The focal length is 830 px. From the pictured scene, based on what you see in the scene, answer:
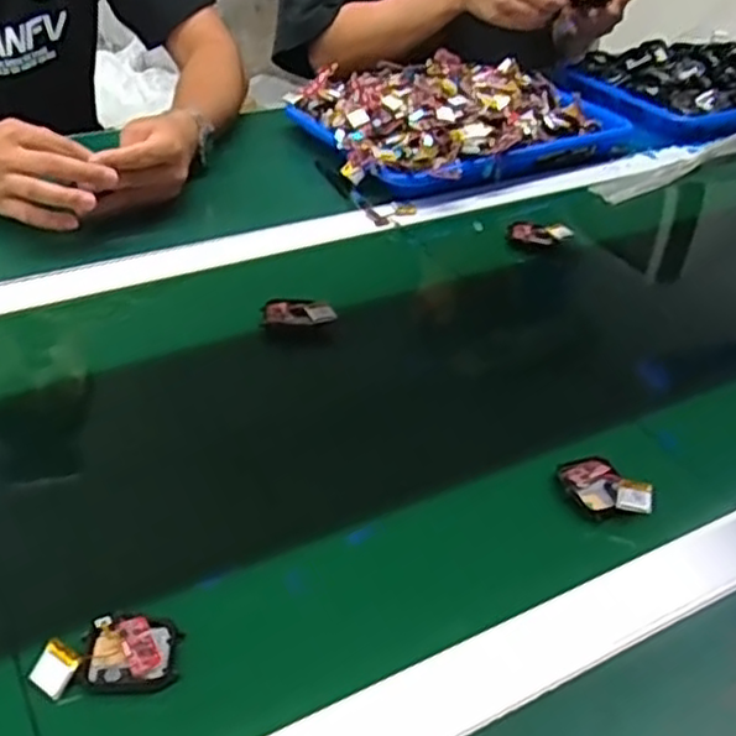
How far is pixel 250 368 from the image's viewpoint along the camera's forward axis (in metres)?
1.402

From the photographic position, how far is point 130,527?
4.654 feet

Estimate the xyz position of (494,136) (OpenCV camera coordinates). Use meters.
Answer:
(0.130, -0.238, 0.861)

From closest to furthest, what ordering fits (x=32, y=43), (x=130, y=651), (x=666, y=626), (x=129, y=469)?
(x=130, y=651) → (x=666, y=626) → (x=32, y=43) → (x=129, y=469)

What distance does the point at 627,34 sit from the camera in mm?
2452

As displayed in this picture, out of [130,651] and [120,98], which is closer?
[130,651]

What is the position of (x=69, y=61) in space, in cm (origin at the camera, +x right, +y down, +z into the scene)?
(-36.0, -37.0, 100.5)

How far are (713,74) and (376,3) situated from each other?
17.07 inches

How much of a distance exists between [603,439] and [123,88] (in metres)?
1.958

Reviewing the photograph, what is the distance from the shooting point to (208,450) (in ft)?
4.826

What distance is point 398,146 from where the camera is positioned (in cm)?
83.4

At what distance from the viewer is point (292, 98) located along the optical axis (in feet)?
3.062

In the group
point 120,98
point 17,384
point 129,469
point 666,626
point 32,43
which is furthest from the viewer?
point 120,98

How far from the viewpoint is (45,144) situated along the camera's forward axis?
0.686 metres

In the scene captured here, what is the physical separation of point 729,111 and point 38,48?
824 millimetres

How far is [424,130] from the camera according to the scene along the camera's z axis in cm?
84.8

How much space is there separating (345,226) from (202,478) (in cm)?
83.1

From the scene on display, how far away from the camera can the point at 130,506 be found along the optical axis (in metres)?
1.419

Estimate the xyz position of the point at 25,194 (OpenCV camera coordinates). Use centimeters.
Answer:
(-27.4, -13.9, 66.4)

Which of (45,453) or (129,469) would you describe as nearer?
(45,453)

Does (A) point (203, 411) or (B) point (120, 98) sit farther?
(B) point (120, 98)

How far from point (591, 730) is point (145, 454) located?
1142mm

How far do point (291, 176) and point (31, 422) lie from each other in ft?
1.834
